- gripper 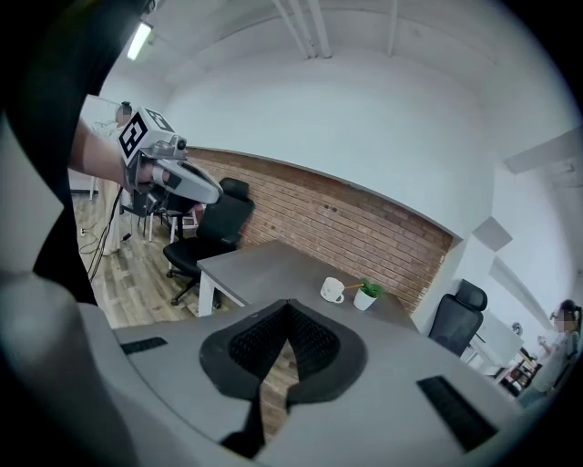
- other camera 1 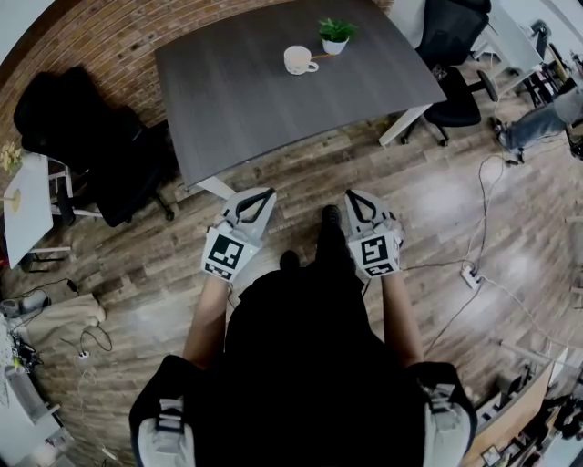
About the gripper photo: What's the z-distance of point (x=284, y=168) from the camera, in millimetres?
1184

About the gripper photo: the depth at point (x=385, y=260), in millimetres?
970

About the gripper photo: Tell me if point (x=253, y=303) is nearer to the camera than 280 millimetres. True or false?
False.

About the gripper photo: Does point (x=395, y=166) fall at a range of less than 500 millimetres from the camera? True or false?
False.

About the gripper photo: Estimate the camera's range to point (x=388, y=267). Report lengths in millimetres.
965

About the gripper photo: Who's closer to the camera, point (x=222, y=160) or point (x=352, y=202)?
point (x=352, y=202)

